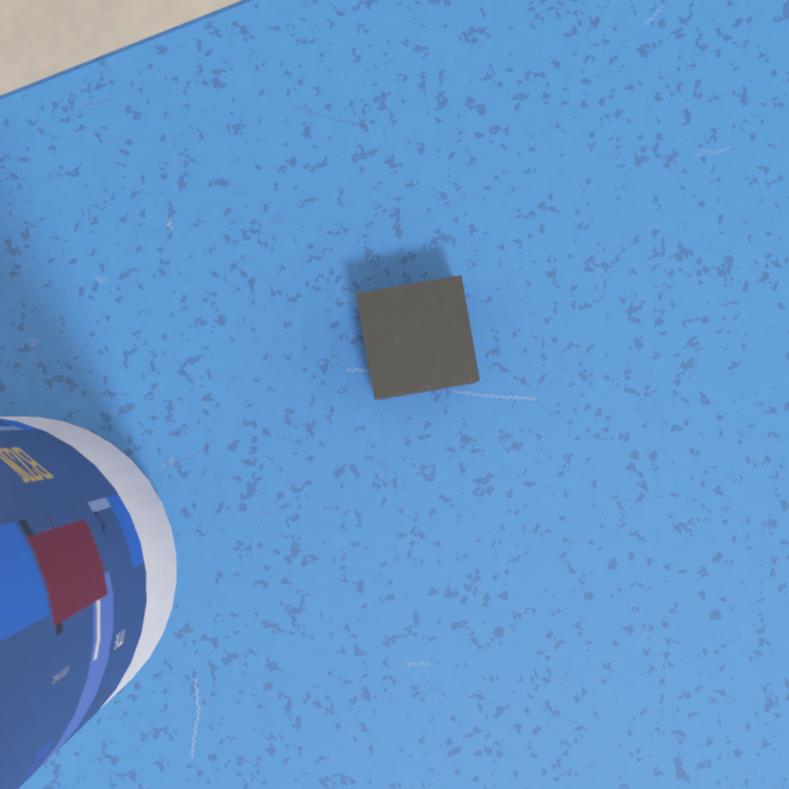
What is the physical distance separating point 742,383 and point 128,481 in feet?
0.573

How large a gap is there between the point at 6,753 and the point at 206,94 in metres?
0.205

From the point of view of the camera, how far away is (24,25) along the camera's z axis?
124.1cm

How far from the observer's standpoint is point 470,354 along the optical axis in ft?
1.018

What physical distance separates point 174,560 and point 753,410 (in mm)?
171

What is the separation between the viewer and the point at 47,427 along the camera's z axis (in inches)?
12.22

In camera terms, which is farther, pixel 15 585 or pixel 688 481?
pixel 688 481

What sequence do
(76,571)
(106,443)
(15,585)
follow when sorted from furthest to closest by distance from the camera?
(106,443)
(76,571)
(15,585)

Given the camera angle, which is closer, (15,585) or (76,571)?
(15,585)

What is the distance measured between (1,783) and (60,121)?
20.3cm

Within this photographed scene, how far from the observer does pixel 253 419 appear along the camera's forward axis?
0.339 metres

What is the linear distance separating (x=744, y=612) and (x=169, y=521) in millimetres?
167

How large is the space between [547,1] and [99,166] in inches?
5.43

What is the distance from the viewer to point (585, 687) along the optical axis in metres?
0.337

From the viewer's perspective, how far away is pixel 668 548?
337mm

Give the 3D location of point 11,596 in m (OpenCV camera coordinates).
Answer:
(-0.065, 0.034, 0.201)

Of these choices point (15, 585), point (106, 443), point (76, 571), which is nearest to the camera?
point (15, 585)

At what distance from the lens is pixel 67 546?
0.240 metres

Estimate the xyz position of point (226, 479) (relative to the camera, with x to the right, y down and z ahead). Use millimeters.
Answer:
(-48, 24, 339)

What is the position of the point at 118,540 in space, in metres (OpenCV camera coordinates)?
(-0.065, 0.034, 0.279)

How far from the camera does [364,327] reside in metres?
0.311

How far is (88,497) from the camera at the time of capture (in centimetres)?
27.2
